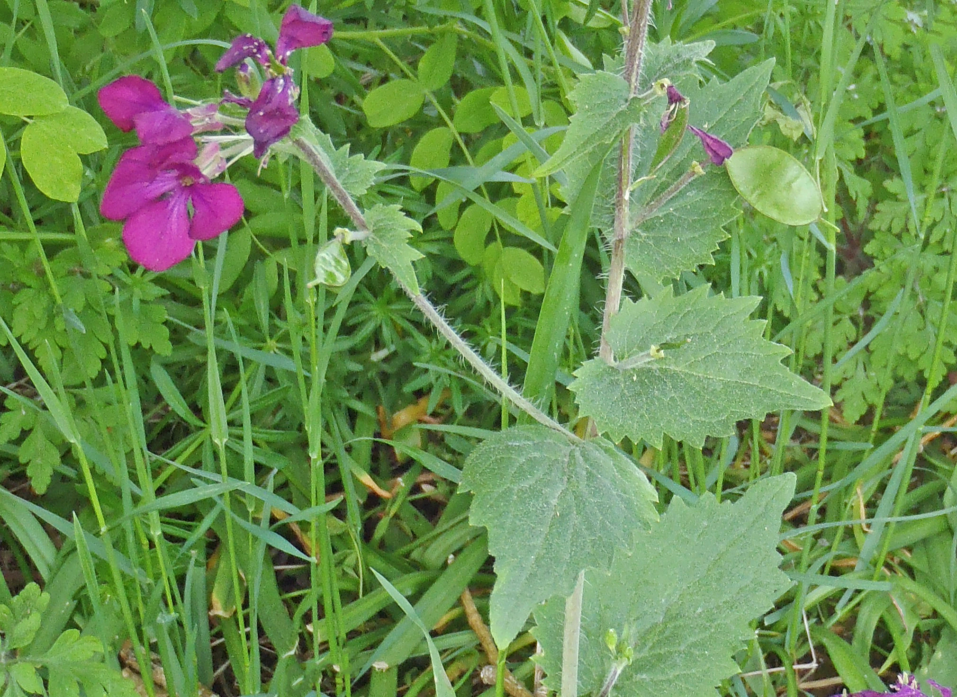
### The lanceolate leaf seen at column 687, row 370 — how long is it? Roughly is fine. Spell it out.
Six centimetres.

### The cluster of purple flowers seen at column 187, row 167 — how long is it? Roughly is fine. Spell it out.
Six centimetres.

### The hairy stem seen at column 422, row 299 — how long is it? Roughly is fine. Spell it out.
Nine centimetres.

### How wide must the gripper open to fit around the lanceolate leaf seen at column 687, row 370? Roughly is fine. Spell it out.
Three centimetres.

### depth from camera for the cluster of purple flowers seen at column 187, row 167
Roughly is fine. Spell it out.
Twenty-four centimetres.

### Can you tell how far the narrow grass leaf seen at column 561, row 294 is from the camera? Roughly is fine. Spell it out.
Thirty centimetres.

